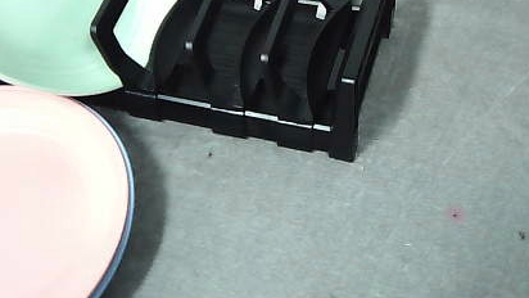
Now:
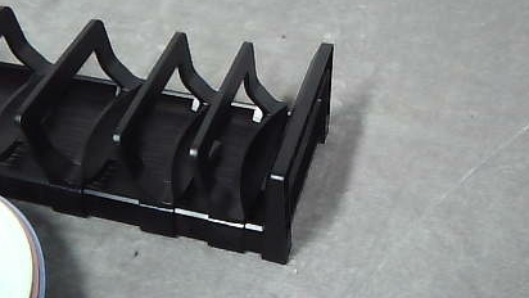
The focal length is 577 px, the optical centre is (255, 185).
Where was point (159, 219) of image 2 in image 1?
[230, 121]
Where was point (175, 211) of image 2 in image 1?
[245, 113]
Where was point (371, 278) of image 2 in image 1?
[436, 172]
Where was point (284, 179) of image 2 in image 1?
[354, 81]
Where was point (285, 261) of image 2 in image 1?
[352, 158]
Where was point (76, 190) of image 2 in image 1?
[150, 96]
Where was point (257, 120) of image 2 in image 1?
[321, 17]
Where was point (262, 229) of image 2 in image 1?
[330, 129]
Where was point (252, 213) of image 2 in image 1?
[319, 113]
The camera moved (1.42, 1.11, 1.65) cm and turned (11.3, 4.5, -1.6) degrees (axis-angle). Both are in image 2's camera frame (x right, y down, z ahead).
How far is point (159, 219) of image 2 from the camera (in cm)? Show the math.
Same point in image 1: (230, 121)
Lens distortion: small
With the camera's turn undone = (230, 121) rotated by (-11.3, -4.5, 1.6) degrees = (185, 234)
Parallax in x = 185 - 159 = 26 px
Pixels from centre = 185 - 255 = -70 px
Depth = (focal length * move right - pixels from centre * move ahead) / parallax = (577 * 1.42 - (-70) * 1.65) / 26 = (819.34 - (-115.5)) / 26 = 934.84 / 26 = 36.0 cm
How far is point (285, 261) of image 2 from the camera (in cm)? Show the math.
Same point in image 1: (352, 158)
Lens distortion: small
With the camera's turn undone = (352, 158) rotated by (-11.3, -4.5, 1.6) degrees = (306, 274)
Parallax in x = 306 - 285 = 21 px
Pixels from centre = 306 - 255 = 51 px
Depth = (focal length * move right - pixels from centre * move ahead) / parallax = (577 * 1.42 - 51 * 1.65) / 21 = (819.34 - 84.15) / 21 = 735.19 / 21 = 35.0 cm
